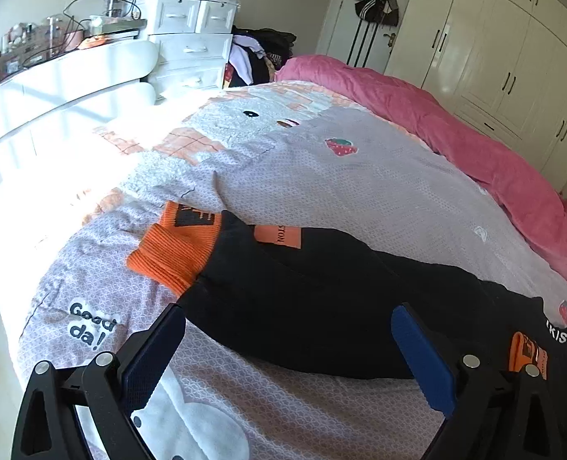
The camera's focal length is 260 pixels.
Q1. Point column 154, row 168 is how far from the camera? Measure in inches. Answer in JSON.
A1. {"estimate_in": 10.4}

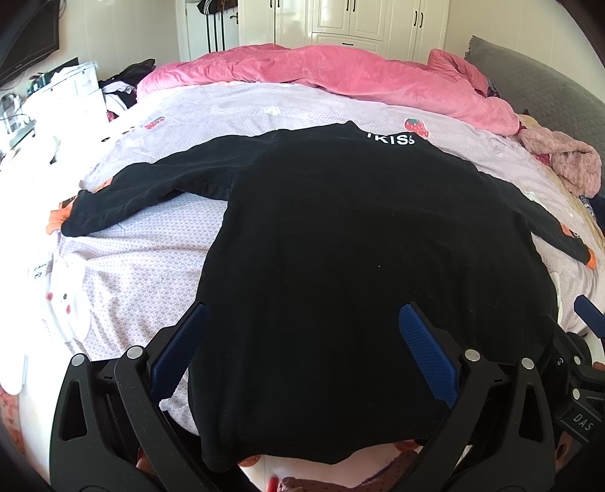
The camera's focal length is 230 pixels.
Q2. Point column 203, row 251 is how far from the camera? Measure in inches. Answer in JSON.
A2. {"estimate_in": 7.8}

